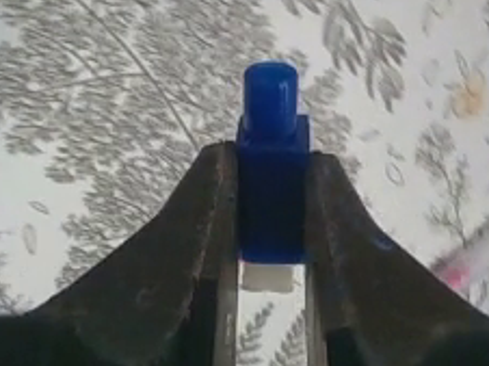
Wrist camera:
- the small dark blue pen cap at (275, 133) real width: 1 cm
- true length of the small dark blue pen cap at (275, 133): 3 cm
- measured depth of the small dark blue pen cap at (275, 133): 14 cm
